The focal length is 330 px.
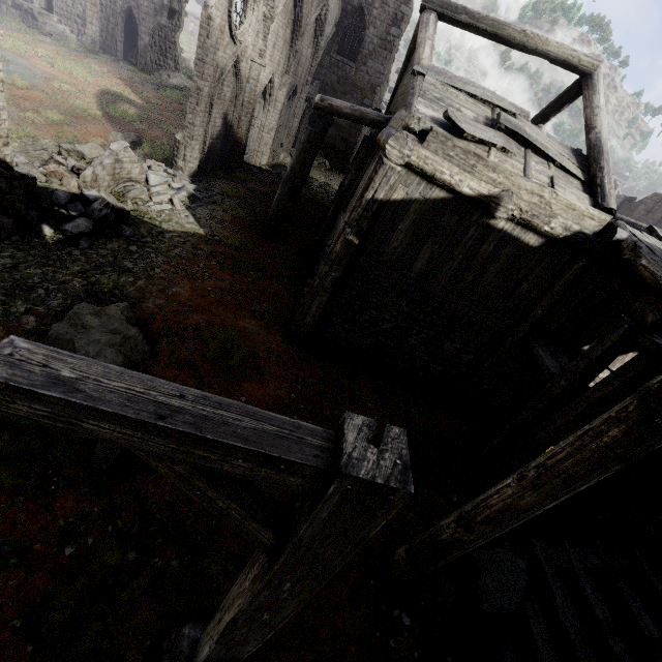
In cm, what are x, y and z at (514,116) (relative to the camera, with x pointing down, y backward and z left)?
(-499, -770, -427)

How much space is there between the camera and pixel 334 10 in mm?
19938

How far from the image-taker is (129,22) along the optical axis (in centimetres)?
2900

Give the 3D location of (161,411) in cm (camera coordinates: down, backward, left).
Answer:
(28, -116, 59)

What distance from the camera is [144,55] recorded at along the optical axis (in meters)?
27.0

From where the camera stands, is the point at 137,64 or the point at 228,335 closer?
the point at 228,335

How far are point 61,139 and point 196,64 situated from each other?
23.5ft

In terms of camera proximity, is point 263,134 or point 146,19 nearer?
point 263,134

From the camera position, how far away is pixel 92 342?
5.98 meters

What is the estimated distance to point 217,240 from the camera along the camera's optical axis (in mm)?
10781

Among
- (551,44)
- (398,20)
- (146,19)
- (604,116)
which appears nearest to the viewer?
(604,116)

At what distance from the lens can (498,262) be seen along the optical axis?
7.70m

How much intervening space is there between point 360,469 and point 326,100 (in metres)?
11.7

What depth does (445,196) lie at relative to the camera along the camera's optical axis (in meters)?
7.06

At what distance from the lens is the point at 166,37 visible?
94.8ft

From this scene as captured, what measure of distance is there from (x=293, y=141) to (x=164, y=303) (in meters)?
20.6

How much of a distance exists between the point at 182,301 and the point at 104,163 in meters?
5.36

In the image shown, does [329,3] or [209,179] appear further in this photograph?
[329,3]

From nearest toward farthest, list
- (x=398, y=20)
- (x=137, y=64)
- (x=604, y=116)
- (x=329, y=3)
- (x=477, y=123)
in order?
(x=477, y=123) → (x=604, y=116) → (x=329, y=3) → (x=398, y=20) → (x=137, y=64)

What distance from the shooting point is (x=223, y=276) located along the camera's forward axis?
9.59m

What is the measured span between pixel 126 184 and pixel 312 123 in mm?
6312

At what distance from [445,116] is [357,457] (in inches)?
297

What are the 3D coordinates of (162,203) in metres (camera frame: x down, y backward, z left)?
(-4.30, -11.13, 5.65)
